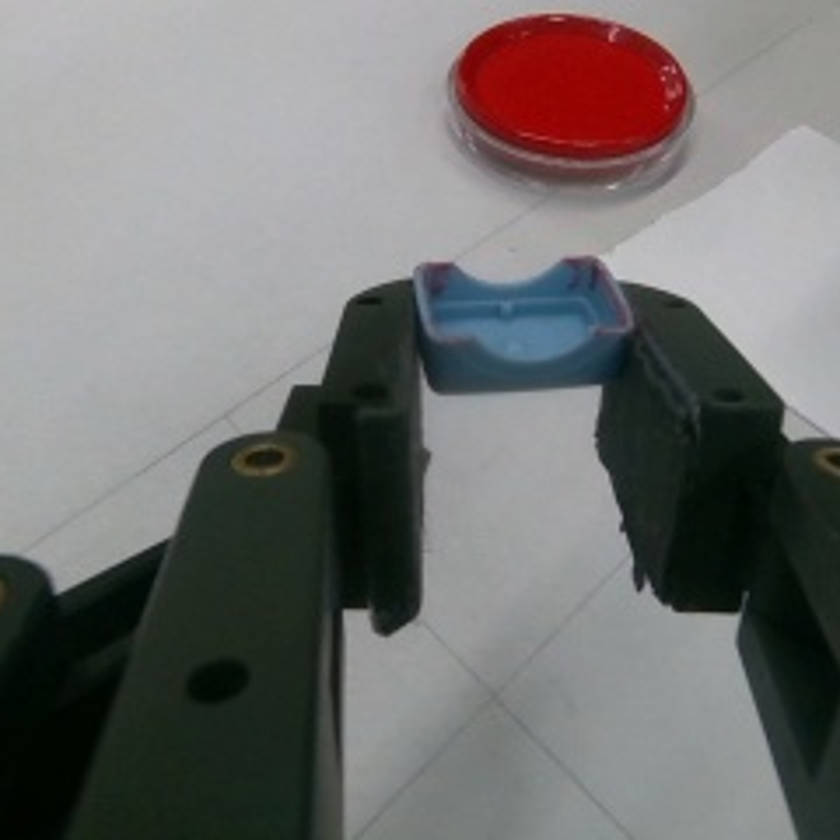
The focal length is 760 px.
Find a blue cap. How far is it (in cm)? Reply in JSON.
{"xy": [519, 323], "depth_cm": 8.6}
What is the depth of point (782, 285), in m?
0.217
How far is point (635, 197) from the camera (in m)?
0.236
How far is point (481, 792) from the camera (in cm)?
14.1
